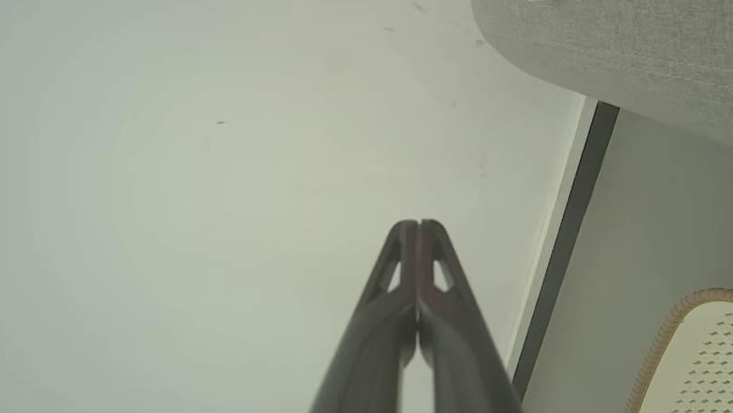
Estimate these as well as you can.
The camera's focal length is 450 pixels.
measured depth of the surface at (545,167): 26.9 inches.
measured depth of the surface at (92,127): 25.7 inches.
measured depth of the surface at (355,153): 26.5 inches.
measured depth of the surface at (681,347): 14.9 inches.
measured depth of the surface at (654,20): 7.4 inches.
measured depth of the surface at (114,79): 24.7 inches.
